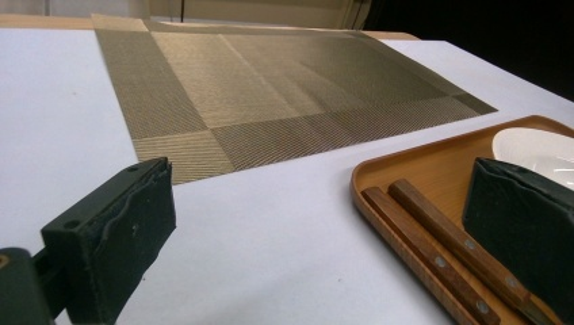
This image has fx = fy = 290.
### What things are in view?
A woven placemat, a brown tray, two wooden handles, part of a white dish and dark gripper fingers are in view on a white surface.

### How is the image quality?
The image is fairly clear but a little soft and grainy, with a dark area at the upper right.

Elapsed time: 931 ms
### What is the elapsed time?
931 ms

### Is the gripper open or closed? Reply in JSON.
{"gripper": "open"}

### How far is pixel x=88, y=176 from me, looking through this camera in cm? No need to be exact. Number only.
17

